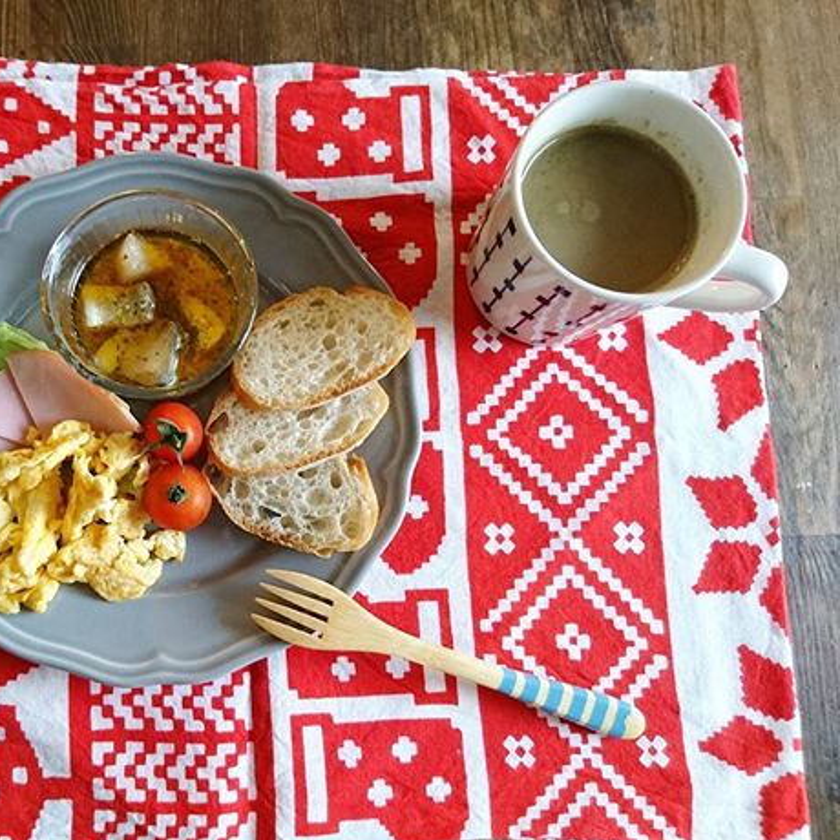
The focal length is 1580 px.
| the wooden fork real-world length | 17.7cm. |
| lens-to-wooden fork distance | 68.4cm. |
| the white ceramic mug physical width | 9.4cm. |
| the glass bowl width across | 9.3cm. |
